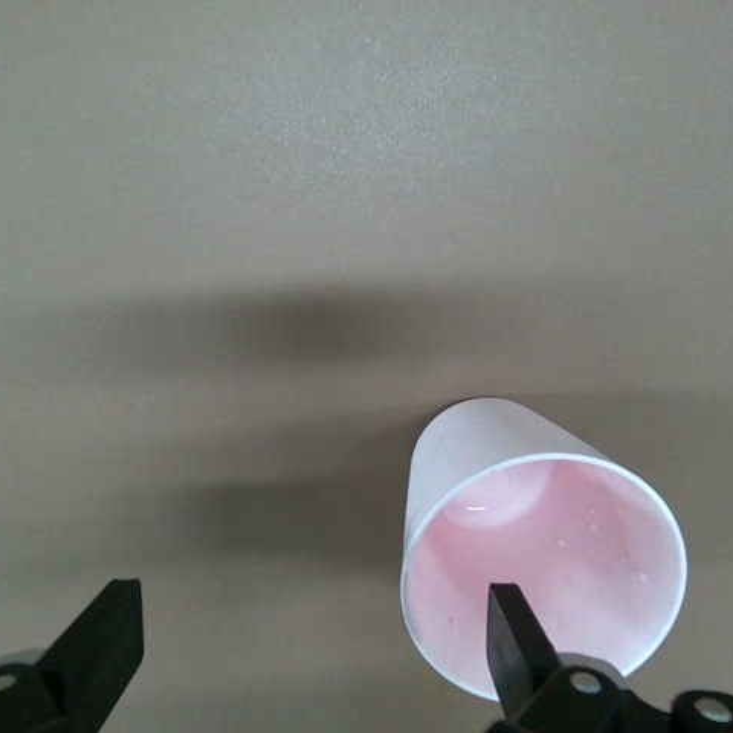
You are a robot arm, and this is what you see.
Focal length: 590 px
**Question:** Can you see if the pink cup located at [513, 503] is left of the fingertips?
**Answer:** no

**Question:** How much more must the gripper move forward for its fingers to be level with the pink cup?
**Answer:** 2.7 inches

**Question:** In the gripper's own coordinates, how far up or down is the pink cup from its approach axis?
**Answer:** up 0.2 inches

